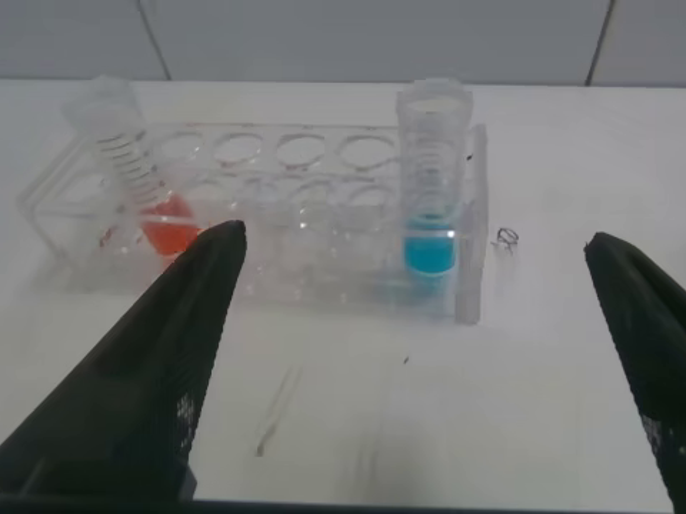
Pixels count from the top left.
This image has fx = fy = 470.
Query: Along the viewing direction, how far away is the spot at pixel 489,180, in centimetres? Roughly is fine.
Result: 33 cm
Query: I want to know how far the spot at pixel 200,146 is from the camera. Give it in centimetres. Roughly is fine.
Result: 27 cm
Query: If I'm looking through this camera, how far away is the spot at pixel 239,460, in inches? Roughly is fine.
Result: 9 in
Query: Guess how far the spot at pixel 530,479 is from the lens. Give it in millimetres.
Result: 196 mm
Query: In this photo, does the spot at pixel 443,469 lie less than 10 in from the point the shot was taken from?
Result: Yes
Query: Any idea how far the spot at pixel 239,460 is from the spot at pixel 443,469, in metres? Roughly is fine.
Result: 0.09 m
